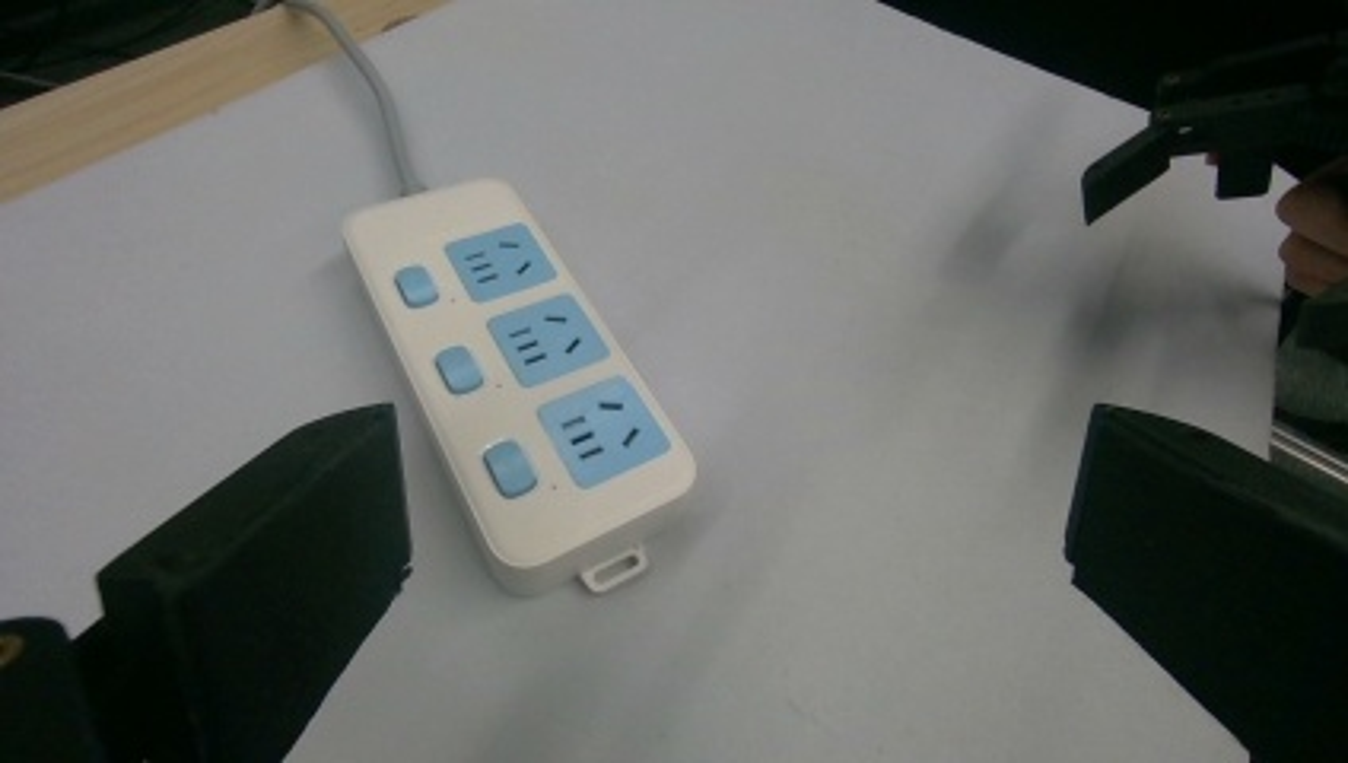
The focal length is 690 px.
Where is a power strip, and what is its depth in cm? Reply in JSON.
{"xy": [564, 449], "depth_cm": 22.0}
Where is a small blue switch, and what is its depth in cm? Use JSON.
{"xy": [507, 462], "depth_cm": 21.3}
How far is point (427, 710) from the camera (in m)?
0.20
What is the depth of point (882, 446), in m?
0.28
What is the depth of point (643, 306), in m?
0.30
